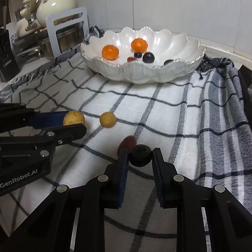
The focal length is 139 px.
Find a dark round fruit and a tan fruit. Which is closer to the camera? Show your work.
Dark round fruit: pixel (141, 155), depth ~ 11.7 cm
Tan fruit: pixel (73, 118), depth ~ 14.2 cm
Comparison: 11.7 < 14.2
Closer to the camera: dark round fruit
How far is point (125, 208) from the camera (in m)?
0.115
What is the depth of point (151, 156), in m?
0.119
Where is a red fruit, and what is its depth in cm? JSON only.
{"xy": [128, 142], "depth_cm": 15.7}
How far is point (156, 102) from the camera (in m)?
0.225
